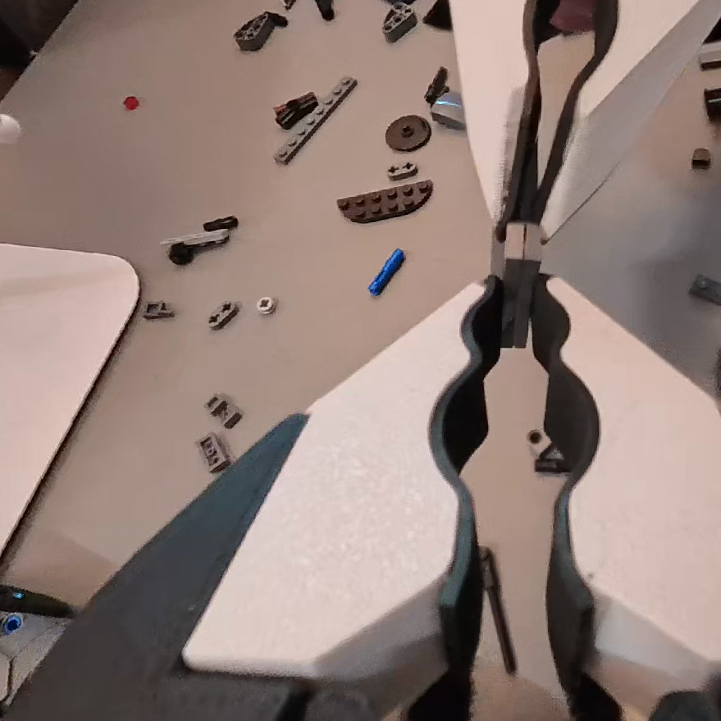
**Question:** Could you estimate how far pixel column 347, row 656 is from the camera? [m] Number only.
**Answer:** 0.066

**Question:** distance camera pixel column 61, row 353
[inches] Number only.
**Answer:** 13.7

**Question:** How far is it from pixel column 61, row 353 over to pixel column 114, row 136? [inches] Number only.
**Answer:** 5.7

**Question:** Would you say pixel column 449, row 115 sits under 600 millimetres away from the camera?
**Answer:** yes

